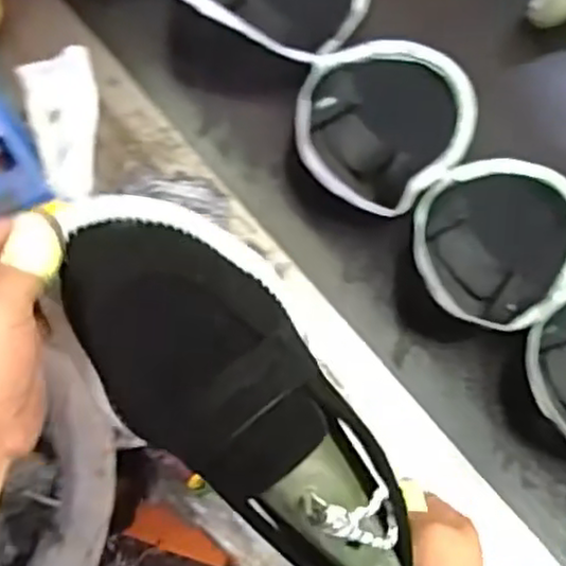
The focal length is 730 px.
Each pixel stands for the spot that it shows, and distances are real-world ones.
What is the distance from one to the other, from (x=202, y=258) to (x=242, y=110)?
19.14 inches

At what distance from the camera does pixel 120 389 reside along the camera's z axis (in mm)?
401

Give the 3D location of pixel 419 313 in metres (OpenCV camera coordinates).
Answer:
(0.148, 0.033, 0.788)

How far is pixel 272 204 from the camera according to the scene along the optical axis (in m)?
0.837

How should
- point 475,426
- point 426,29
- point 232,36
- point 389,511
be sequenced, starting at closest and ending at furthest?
point 389,511 → point 475,426 → point 232,36 → point 426,29

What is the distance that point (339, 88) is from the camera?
2.800ft

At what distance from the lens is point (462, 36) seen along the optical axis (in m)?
0.910

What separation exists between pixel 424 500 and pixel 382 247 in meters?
0.388

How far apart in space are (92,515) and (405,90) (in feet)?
1.867

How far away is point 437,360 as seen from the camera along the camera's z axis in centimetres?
77.7

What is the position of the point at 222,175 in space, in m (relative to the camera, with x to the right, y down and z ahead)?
(-0.066, -0.117, 0.842)

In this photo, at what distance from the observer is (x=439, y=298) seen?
2.391 feet

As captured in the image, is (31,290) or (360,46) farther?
(360,46)

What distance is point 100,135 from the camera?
801 mm

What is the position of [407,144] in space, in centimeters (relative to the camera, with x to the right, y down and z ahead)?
(14.2, -15.4, 84.0)

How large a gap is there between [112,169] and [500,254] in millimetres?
420

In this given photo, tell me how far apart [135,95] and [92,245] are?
1.577 feet

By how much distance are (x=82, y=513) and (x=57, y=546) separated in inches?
2.46

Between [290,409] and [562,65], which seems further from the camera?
[562,65]

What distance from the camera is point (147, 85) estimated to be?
870 millimetres

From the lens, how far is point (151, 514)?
1.240 metres

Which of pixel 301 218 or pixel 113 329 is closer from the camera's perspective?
pixel 113 329

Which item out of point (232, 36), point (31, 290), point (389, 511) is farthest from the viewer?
point (232, 36)
